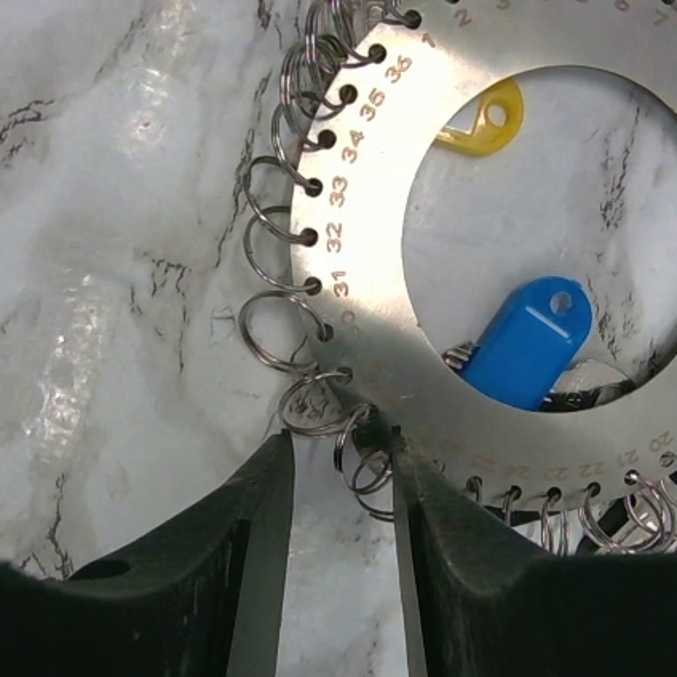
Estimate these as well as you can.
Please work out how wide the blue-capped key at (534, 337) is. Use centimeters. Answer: Approximately 2.3 centimeters.
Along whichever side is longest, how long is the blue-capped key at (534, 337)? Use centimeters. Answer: I make the blue-capped key at (534, 337) about 3.7 centimeters.
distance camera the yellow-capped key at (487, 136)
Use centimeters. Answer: The camera is 15.6 centimeters from the yellow-capped key at (487, 136).
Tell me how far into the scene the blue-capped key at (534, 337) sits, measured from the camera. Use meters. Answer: Its depth is about 0.162 meters.
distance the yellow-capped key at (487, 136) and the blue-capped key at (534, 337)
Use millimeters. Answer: That's roughly 52 millimeters.
